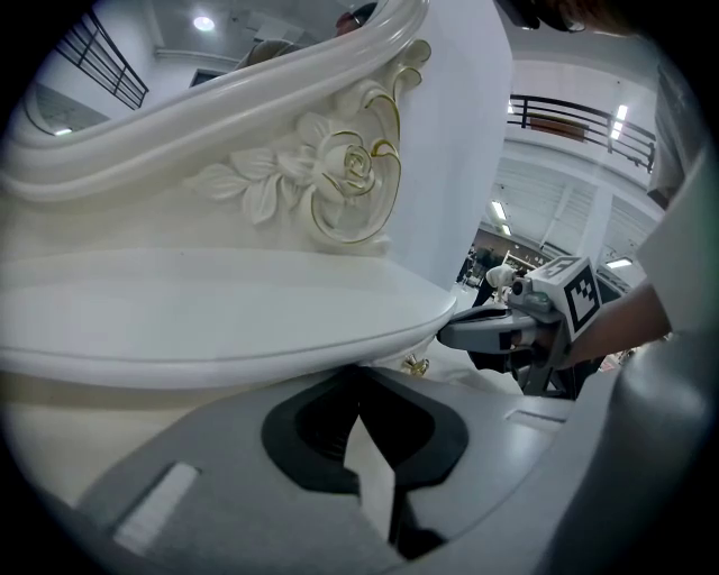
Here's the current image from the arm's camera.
- The raised shelf at 225,320 further away than the carved rose at 354,169? Yes or no?
- No
- Which of the spot at 383,347 or the spot at 239,231 is the shorter distance from the camera? Reply in plain English.
- The spot at 383,347.
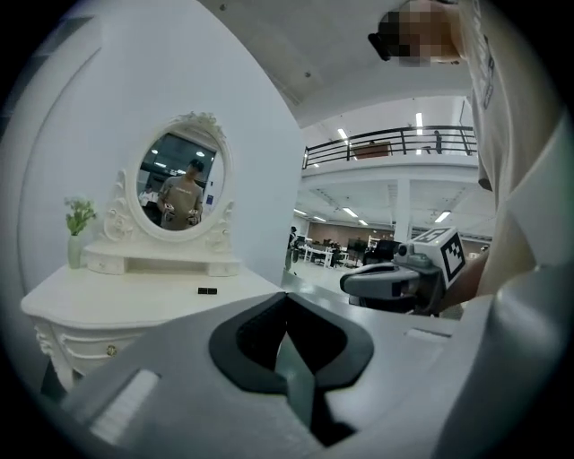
- The spot at 343,212 further away than the spot at 379,244? Yes or no?
- Yes
- Which of the spot at 174,185 or the spot at 372,134 is the shorter distance from the camera? Reply in plain English.
- The spot at 174,185.
